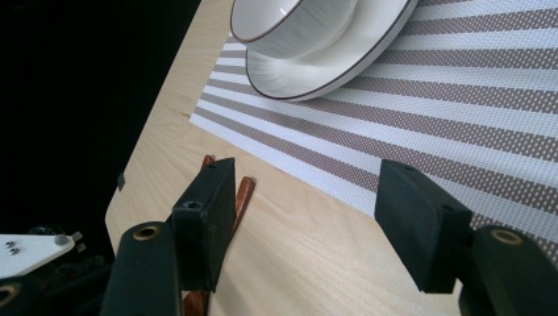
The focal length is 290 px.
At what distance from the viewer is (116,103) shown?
0.85 m

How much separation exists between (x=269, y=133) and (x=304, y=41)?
0.333ft

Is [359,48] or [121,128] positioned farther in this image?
[121,128]

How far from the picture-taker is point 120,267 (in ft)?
0.18

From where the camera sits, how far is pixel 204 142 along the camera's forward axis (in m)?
0.37

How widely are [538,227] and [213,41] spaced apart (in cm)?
45.3

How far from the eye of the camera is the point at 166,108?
0.52 metres

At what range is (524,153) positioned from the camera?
13.8cm

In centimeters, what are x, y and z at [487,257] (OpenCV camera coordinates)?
(4.4, 2.1, 6.0)

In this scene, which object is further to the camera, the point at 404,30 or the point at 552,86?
the point at 404,30

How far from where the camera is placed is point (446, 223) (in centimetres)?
6.9

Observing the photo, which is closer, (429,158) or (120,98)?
(429,158)

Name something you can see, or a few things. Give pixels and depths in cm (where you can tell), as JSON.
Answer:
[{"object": "plate", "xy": [342, 67]}, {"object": "bowl", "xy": [296, 26], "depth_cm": 19.4}]

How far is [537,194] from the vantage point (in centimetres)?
13.0

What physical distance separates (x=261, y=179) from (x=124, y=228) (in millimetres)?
335

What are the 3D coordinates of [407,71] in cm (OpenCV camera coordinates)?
(8.9, -5.9, 19.7)

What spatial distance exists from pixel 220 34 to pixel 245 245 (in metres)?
0.34

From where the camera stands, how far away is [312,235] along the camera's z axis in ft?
0.69
